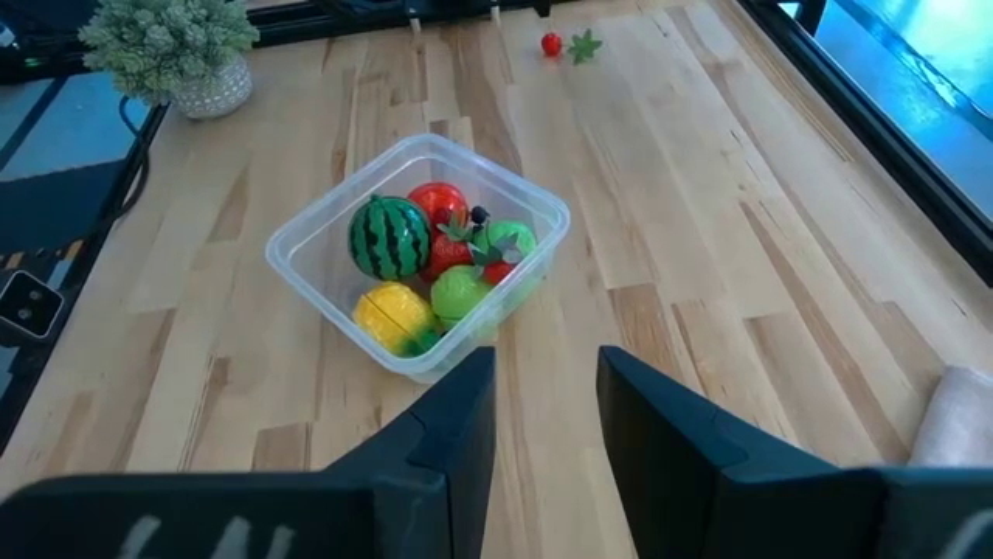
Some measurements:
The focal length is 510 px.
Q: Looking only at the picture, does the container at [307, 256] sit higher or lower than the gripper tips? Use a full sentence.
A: In the picture, the container at [307, 256] appears higher than the gripper tips.
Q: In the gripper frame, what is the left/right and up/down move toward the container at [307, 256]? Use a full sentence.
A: To center the container at [307, 256] on the tool axis, the gripper moves 0.169m left and 0.069m down.
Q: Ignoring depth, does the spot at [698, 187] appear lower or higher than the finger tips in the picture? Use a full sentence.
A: In the picture, the spot at [698, 187] appears higher than the finger tips.
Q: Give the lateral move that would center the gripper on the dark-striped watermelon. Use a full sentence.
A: The side-to-side move that centers the gripper on the dark-striped watermelon is 0.097m left.
